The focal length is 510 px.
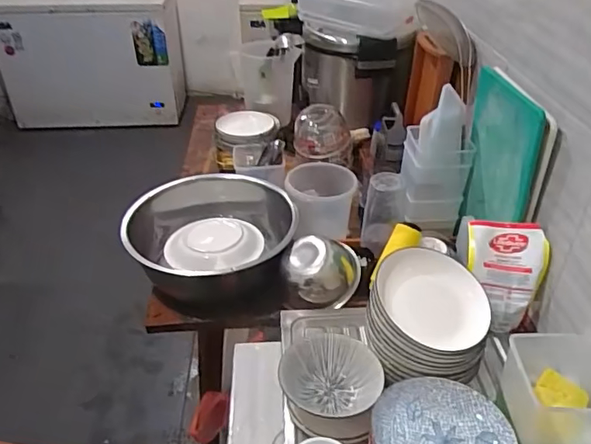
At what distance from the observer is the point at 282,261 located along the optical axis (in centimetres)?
104.2

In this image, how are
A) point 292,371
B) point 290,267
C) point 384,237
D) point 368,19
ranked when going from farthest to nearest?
1. point 368,19
2. point 384,237
3. point 290,267
4. point 292,371

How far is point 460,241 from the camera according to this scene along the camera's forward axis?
3.720 ft

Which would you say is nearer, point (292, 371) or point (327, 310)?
point (292, 371)

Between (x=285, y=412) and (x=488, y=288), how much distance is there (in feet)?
1.447

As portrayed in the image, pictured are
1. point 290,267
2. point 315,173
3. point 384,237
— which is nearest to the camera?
point 290,267

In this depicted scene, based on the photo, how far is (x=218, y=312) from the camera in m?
1.077

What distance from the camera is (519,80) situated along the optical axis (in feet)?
3.315

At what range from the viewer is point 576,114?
33.38 inches

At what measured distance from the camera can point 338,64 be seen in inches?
60.43

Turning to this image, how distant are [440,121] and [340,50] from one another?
51.4 cm

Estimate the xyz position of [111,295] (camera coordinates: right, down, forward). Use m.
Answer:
(-0.942, 0.375, 2.608)

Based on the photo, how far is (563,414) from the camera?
2.261 feet

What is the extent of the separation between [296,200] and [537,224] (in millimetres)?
512

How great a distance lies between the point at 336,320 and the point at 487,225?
13.74 inches

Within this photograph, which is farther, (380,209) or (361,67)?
(361,67)

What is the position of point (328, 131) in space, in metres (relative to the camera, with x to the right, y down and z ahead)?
(0.093, -0.254, 1.433)

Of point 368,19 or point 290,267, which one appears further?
point 368,19

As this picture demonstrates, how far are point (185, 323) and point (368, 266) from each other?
1.325 ft

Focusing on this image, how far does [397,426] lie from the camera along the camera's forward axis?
753mm

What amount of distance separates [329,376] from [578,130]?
58.1cm

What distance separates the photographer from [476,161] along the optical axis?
1.153m

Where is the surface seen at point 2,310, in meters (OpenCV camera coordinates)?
(-1.089, 0.330, 1.897)
